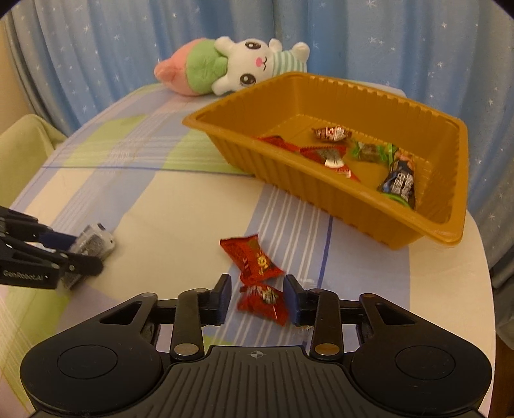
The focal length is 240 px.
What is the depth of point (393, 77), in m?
0.46
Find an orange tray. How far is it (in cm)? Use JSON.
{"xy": [286, 105], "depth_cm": 32.8}
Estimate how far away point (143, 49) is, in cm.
59.4
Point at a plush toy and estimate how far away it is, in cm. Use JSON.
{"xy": [197, 64], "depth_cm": 38.4}
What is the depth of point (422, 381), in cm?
3.8
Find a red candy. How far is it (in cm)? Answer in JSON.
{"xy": [261, 299], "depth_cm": 15.7}
